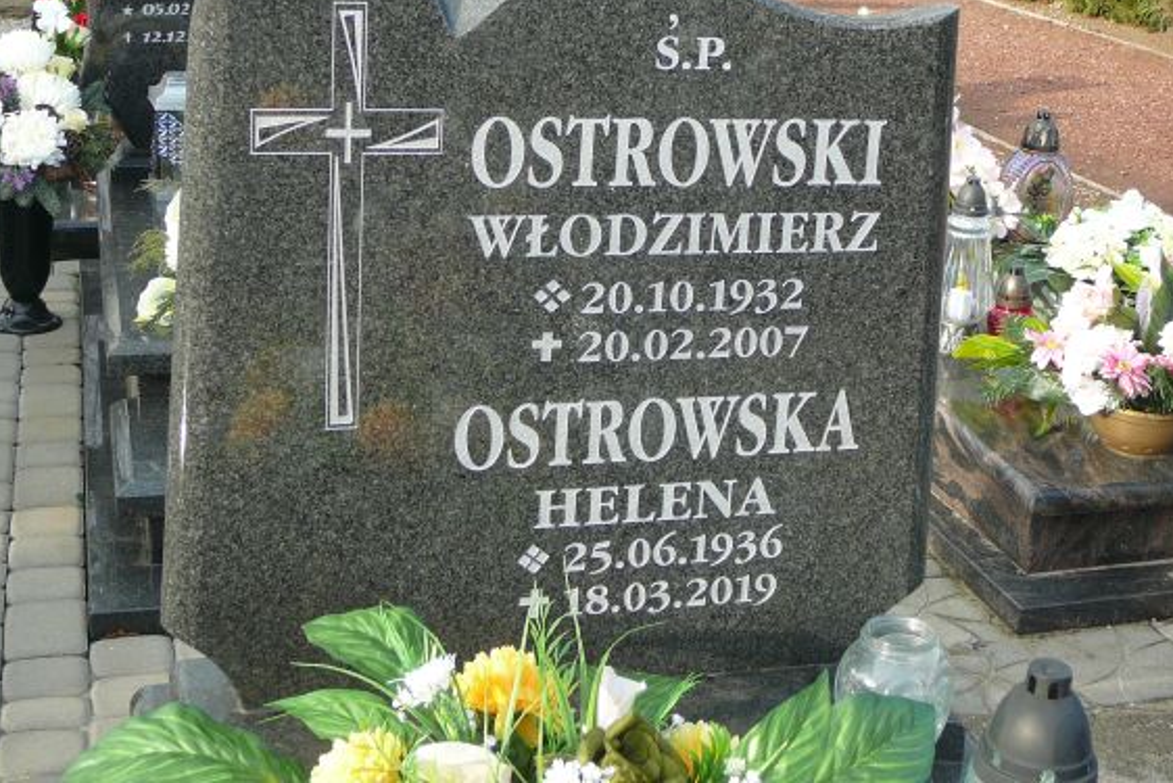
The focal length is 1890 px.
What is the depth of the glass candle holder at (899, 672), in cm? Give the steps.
Edges: (837, 665), (950, 709)
Actual size ≈ 11.3 cm
Size in pixels = √((950 − 837)² + (709 − 665)²) = 121 px
Depth = focal length × actual size / size in pixels = 1890 × 11.3 / 121 = 176.5 cm
